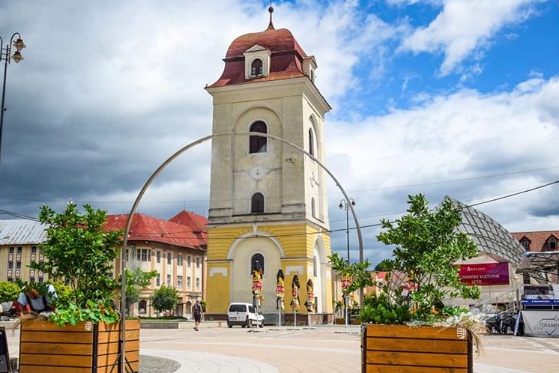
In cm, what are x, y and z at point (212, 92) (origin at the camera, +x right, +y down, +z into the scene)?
(-590, -827, 5376)

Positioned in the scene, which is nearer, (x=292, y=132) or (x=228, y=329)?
(x=228, y=329)

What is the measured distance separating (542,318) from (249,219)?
2744 centimetres

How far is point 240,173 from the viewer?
2051 inches

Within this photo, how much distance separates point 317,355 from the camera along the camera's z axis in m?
16.4

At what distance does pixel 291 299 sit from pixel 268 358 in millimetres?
33382

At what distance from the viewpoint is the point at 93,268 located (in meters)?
10.9

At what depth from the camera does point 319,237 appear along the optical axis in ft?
174

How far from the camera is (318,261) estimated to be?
53047 millimetres

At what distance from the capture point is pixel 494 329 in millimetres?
30418

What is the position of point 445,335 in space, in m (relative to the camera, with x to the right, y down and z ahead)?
(2.34, 2.11, 8.62)

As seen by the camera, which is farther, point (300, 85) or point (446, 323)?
point (300, 85)

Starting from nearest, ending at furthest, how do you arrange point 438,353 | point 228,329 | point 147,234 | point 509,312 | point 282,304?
point 438,353 → point 509,312 → point 228,329 → point 282,304 → point 147,234

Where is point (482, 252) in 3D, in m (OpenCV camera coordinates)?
(23.87, 7.70, 71.93)

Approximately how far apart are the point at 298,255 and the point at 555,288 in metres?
22.8

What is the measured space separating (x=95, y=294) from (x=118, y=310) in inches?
26.2

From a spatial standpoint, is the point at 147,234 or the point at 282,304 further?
the point at 147,234

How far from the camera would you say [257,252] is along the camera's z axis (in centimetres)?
5064

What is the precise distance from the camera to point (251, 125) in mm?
52912

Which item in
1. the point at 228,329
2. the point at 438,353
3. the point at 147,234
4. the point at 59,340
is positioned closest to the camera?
the point at 438,353

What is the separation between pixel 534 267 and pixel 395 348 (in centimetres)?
3267

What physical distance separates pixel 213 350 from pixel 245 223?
108 ft

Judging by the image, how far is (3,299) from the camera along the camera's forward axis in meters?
52.9
